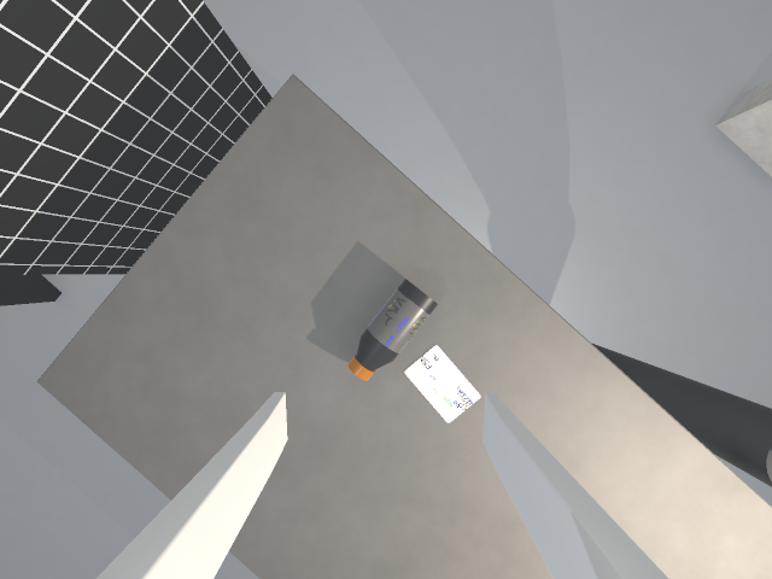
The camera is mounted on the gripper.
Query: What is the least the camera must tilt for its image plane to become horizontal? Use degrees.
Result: Around 4°
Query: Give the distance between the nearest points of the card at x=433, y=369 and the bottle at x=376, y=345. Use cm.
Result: Around 3 cm
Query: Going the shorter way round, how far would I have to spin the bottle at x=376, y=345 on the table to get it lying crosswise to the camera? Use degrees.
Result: Around 52°
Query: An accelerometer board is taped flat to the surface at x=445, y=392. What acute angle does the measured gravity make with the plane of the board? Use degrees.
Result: Around 90°
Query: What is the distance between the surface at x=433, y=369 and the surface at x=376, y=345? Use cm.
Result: Around 9 cm
